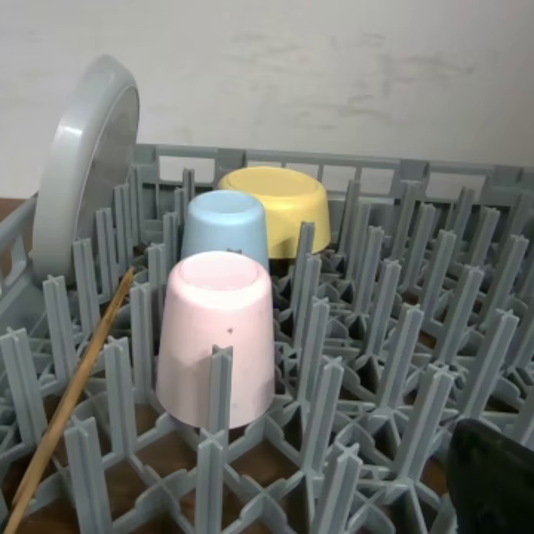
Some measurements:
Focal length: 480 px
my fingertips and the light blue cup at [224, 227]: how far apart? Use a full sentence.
Distance from the claw tips to the light blue cup at [224, 227] is estimated at 9.7 in.

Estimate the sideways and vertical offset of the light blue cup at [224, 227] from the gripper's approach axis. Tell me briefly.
You'd move 0.2 in to the right and 1.7 in down.

